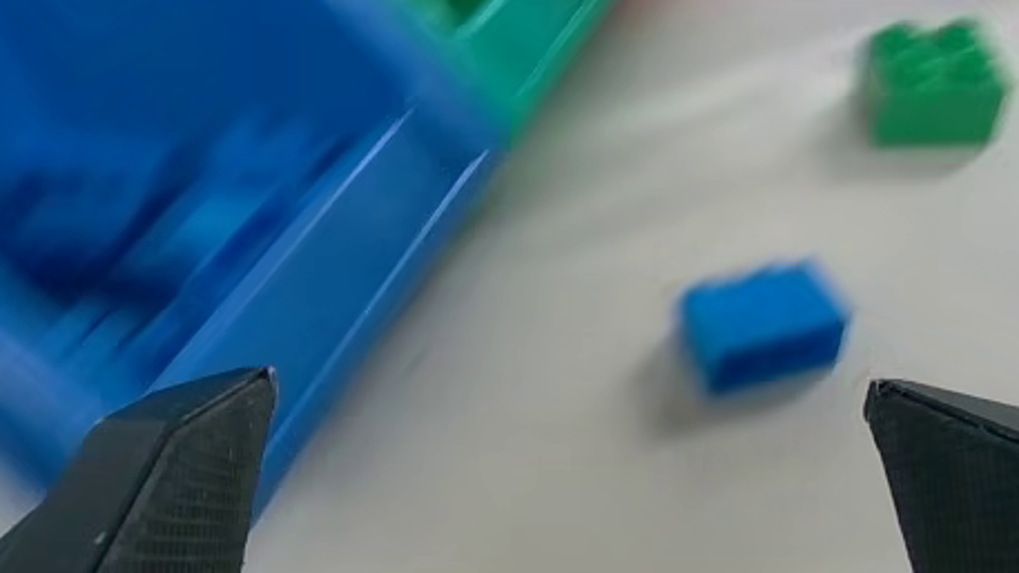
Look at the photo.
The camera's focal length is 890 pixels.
(1) Listing them right to left as the camera sees them, which should I name first, the small blue block at (770,324) or the green block at (935,83)?
Solution: The green block
(2) Cropping away the upper part of the picture bit by bit, which of the small blue block at (770,324) or the green block at (935,83) is the last to remain?
Solution: The small blue block
(3) The small blue block at (770,324) would fall on which page of a book spread, right or left, if the image is printed mirrored?
Solution: Left
(4) If the photo is revealed on screen with an upward wipe, which of the green block at (935,83) or the small blue block at (770,324) shows up first?
Solution: The small blue block
